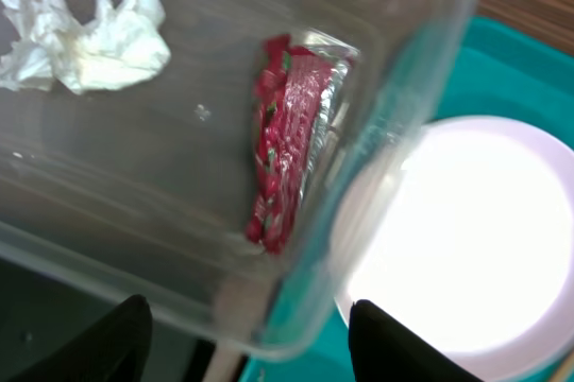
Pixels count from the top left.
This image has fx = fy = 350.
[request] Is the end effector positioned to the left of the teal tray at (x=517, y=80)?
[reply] Yes.
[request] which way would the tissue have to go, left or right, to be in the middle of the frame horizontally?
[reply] Right.
